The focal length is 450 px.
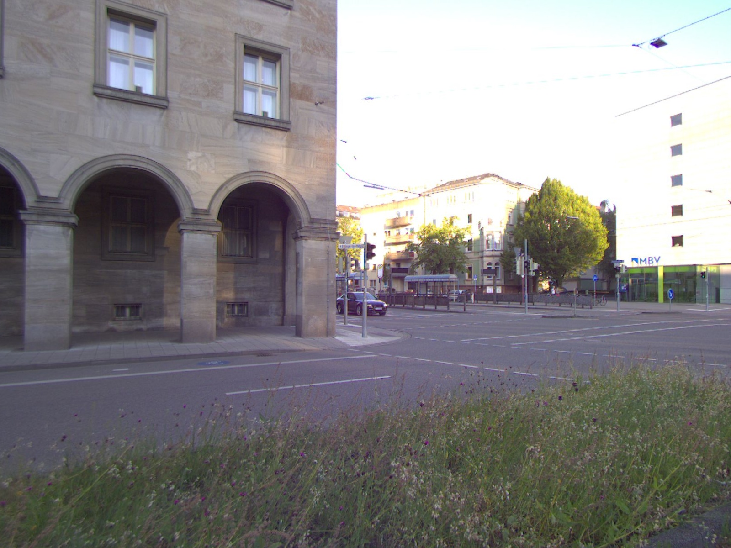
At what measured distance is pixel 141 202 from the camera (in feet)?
52.7

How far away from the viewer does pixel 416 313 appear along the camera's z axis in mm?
27261

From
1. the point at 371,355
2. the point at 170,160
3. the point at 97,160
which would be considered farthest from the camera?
the point at 170,160

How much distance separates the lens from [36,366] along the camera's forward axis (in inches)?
389

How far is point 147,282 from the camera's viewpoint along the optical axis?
15823mm

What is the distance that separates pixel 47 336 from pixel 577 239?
55.0m

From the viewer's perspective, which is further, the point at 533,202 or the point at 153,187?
the point at 533,202

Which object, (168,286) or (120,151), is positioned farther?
(168,286)

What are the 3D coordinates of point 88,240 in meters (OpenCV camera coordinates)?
(-9.03, -1.05, 15.02)

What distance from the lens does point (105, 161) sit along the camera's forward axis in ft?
40.2

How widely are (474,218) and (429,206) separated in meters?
8.91

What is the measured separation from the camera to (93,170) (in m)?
12.3

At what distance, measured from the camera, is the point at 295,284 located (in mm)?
15182

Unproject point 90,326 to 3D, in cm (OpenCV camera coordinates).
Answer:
(-897, 165, 1500)

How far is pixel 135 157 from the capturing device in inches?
495

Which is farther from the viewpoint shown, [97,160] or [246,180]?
[246,180]

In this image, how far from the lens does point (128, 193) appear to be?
15625 mm

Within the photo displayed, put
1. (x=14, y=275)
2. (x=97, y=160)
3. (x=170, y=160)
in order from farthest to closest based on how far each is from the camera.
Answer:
(x=14, y=275)
(x=170, y=160)
(x=97, y=160)

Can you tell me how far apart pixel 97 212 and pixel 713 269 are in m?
55.5

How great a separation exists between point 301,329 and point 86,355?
238 inches

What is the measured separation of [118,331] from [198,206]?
4.80m

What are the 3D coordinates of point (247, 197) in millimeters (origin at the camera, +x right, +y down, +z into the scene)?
(-4524, -2833, 17458)

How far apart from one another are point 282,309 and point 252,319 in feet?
3.93
